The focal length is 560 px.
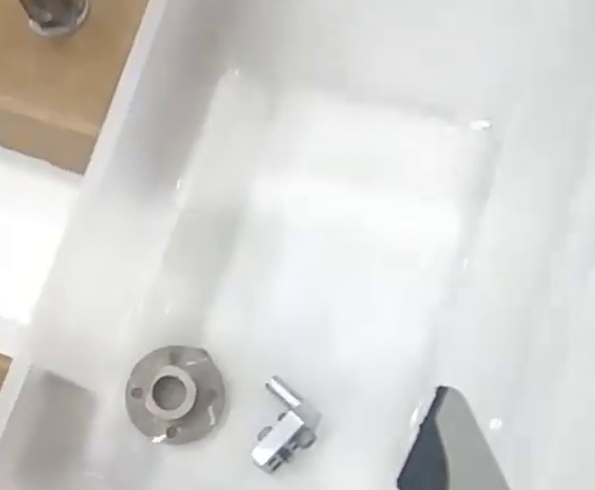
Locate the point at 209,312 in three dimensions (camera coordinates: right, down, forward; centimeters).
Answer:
(-4.8, 3.7, 31.7)

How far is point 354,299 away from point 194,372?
3.77 inches

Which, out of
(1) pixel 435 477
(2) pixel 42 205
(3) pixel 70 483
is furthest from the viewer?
(2) pixel 42 205

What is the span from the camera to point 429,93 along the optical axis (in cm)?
36.0

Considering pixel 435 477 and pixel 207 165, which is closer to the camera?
pixel 435 477

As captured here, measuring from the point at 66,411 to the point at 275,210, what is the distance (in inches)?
6.51

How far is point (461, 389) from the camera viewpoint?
311 mm

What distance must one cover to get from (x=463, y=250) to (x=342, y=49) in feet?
0.43

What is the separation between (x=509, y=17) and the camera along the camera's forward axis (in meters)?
0.31

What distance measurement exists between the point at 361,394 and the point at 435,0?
0.639 ft

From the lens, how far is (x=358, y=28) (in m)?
0.34

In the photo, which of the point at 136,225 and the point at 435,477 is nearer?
the point at 435,477

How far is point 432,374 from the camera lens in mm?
313

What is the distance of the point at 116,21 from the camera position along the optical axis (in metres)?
0.37

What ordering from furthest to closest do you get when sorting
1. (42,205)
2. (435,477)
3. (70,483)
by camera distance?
(42,205) → (70,483) → (435,477)

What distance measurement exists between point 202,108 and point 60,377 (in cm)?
18.3

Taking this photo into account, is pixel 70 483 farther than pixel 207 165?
No

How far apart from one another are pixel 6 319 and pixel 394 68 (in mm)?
265

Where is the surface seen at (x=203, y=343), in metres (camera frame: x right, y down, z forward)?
(-0.050, 0.054, 0.311)

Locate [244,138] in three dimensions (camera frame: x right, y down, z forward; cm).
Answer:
(-3.2, -6.3, 35.2)

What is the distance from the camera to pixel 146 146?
0.30 meters

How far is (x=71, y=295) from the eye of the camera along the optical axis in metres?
0.26

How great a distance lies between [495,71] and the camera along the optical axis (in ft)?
1.12
